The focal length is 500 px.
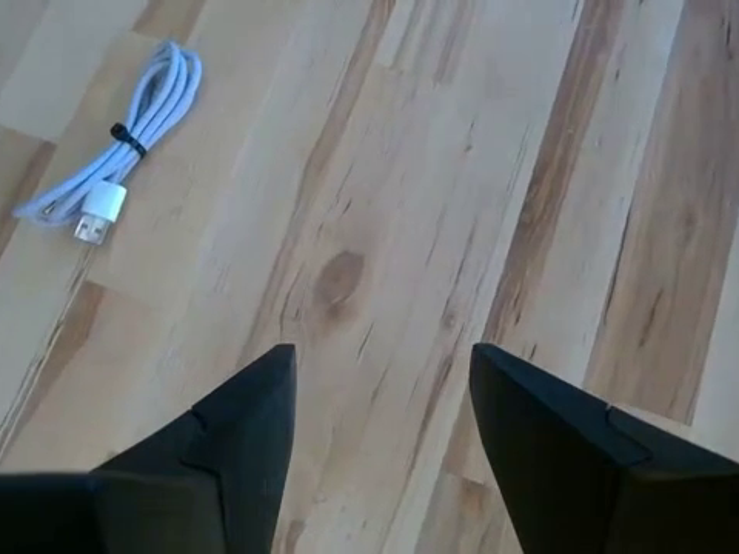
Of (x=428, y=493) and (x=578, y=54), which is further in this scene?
(x=578, y=54)

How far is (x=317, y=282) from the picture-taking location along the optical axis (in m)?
0.22

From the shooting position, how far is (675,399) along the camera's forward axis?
0.682 feet

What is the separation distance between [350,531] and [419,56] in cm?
21.8

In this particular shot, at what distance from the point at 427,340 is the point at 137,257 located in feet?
0.45

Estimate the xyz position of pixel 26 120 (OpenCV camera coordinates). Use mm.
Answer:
(-174, -79, 242)

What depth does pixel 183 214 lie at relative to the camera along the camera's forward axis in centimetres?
22.9

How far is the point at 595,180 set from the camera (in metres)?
0.23

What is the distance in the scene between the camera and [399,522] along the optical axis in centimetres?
19.9

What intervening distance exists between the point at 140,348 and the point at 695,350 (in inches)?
9.31

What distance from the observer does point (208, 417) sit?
0.07 m

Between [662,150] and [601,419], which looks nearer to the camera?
[601,419]

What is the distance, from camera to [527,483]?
81 millimetres

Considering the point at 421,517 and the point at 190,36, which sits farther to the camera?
the point at 190,36

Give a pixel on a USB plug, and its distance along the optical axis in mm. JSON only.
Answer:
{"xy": [119, 146], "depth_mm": 222}

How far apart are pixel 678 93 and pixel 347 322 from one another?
0.19 metres

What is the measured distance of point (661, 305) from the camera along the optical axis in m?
0.22

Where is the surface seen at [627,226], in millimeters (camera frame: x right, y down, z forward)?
(113, -22, 224)
